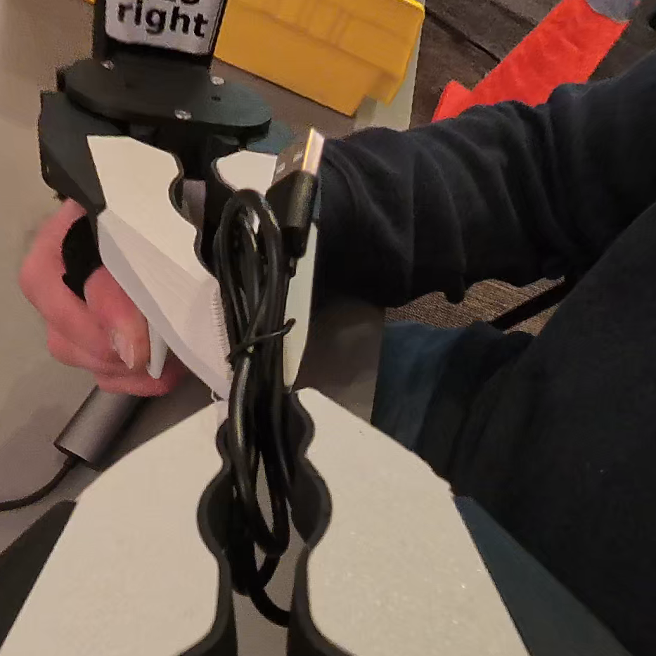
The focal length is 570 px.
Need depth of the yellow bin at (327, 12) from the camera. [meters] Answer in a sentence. The distance between the lens and the yellow bin at (327, 12) is 0.427 meters.
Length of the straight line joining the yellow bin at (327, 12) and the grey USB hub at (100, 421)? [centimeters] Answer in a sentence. Taking depth into account, the yellow bin at (327, 12) and the grey USB hub at (100, 421) are 30.7 centimeters apart.
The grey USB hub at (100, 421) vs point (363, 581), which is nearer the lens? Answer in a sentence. Weighing the grey USB hub at (100, 421) against point (363, 581) for camera distance, the nearer is point (363, 581).
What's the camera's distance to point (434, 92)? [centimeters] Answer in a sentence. From the viewpoint of this photo, point (434, 92) is 174.8 centimeters away.
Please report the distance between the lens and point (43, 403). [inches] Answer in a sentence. Relative to the camera, point (43, 403) sits at a depth of 12.0 inches.
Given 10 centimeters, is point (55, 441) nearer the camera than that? No.
